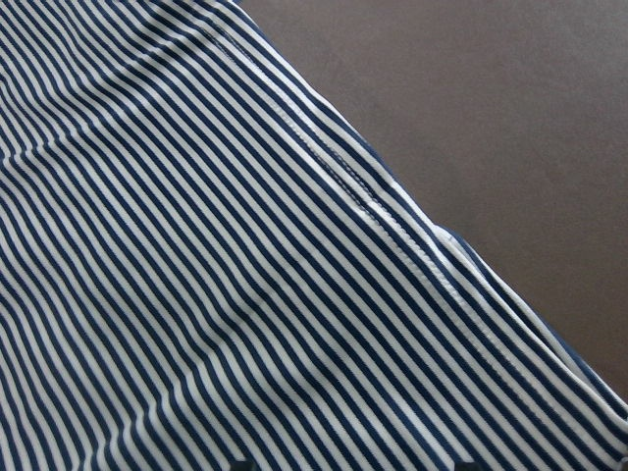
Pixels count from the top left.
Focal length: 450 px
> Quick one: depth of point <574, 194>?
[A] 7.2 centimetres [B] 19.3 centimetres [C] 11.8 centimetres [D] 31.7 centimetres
[B] 19.3 centimetres
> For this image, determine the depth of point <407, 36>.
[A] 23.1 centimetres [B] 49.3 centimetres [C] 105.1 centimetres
[A] 23.1 centimetres
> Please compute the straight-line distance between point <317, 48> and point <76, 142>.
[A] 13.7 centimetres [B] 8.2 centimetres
[A] 13.7 centimetres
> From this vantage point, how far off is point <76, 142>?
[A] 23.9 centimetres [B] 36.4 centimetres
[A] 23.9 centimetres
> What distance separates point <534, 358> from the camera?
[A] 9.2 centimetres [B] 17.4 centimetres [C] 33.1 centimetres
[B] 17.4 centimetres
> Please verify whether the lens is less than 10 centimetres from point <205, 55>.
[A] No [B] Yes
[A] No
